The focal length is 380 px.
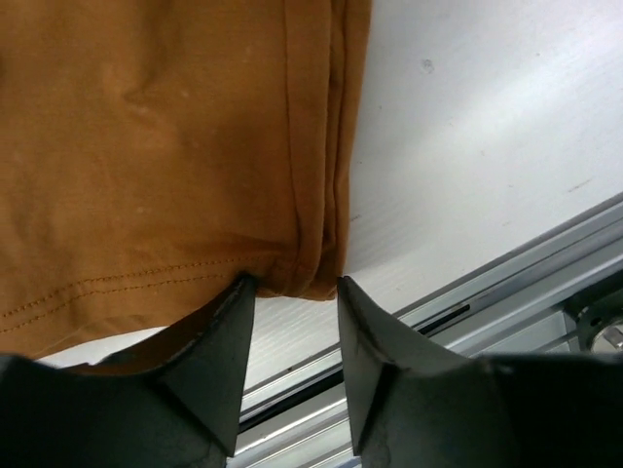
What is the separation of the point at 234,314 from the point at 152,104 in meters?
0.06

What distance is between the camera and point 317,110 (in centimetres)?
11.3

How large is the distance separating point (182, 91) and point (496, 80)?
0.335 ft

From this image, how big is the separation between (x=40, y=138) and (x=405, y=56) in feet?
0.36

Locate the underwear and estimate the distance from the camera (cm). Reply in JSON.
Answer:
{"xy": [165, 146], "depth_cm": 11.3}

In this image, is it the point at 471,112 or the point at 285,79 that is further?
the point at 471,112

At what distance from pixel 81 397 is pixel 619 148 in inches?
7.60

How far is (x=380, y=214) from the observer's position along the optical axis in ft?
0.48

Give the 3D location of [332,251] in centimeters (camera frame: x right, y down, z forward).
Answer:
(0.9, 0.5, 14.4)

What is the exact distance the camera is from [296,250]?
0.446ft

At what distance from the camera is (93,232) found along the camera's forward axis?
0.408 ft

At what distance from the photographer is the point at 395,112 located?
12.8cm

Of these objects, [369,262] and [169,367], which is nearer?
[169,367]

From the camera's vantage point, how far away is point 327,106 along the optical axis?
114 millimetres

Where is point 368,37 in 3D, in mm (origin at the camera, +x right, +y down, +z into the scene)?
(17, -58, 111)

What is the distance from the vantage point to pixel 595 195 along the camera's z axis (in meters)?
0.16

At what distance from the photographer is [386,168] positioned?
0.453ft

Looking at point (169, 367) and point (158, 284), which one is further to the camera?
point (158, 284)
